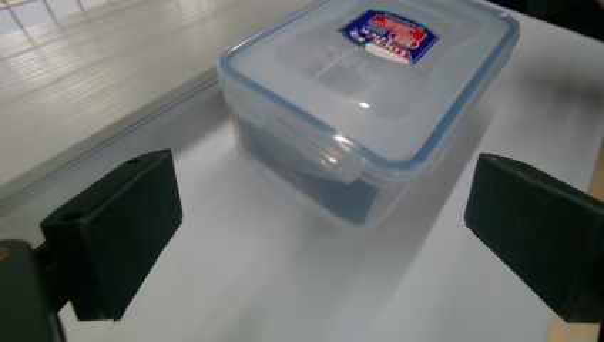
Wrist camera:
For this image, determine the depth of the surface at x=254, y=173. Report lengths in cm. -> Close to 20.4 centimetres.
With the surface at x=160, y=287 as zero, what's the depth of the surface at x=49, y=151 in cm? -> 2.7 centimetres, approximately.
depth from camera for the surface at x=577, y=74
Report lengths in cm. -> Maybe 31.4 centimetres.
How far away does the surface at x=232, y=131 sit from the point where this was shot in cm? -> The camera is 22.5 centimetres from the surface at x=232, y=131.
